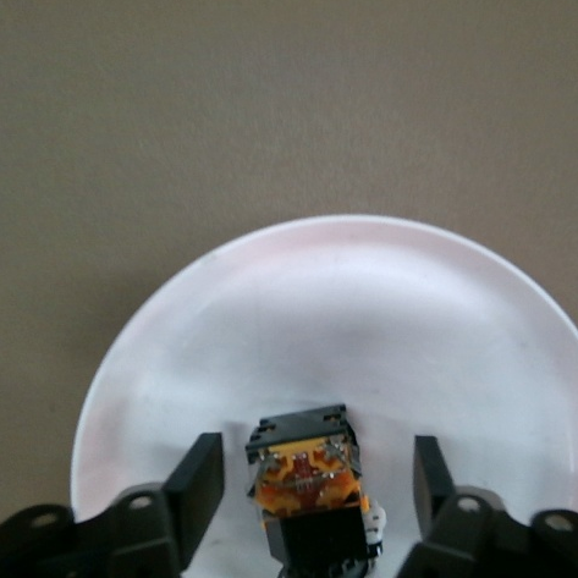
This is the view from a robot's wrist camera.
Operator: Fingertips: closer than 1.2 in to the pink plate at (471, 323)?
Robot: No.
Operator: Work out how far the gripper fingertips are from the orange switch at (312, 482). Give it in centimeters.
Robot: 1.6 cm.
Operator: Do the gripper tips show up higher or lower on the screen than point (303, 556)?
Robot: Higher.
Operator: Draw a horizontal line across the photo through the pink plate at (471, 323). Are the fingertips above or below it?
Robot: Below.
